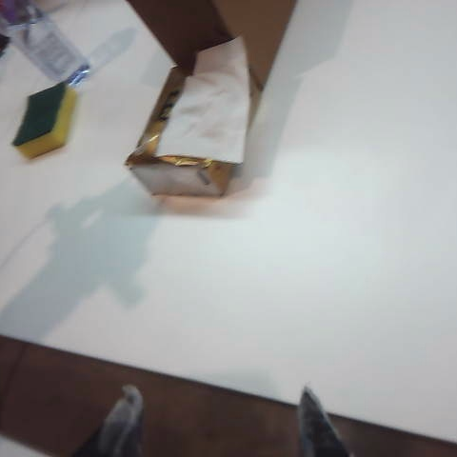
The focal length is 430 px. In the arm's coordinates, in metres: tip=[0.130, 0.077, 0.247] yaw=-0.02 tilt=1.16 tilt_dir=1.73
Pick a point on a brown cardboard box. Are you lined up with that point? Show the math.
Brown cardboard box: pixel (187, 26)
Spot straight below the gripper: below the image
Gap right in the image ≈ -0.132 m
Gap up in the image ≈ 0.387 m
Image right, in the arm's axes = (cos(yaw), sin(yaw)) = (cos(-0.02), sin(-0.02)) = (1.000, -0.020)
Image up, in the arm's axes = (-sin(yaw), cos(yaw)) = (0.020, 1.000)
Move = gap right · image right + gap up · image up = -0.132 · (1.000, -0.020) + 0.387 · (0.020, 1.000) = (-0.124, 0.390) m
Target = tip + move = (0.130, 0.077) + (-0.124, 0.390) = (0.006, 0.467) m
Distance to move = √((-0.124)² + 0.390²) = 0.409 m
Lined up (within 0.02 m)? 0.409 ≥ 0.02, so no
